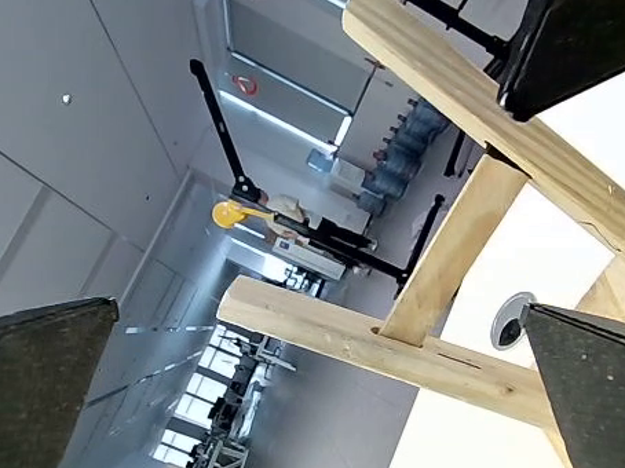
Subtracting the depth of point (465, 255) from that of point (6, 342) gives -122 mm.
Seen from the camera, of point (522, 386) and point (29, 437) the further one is point (522, 386).
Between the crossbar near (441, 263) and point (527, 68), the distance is 99 mm.
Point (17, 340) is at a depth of 66 mm.
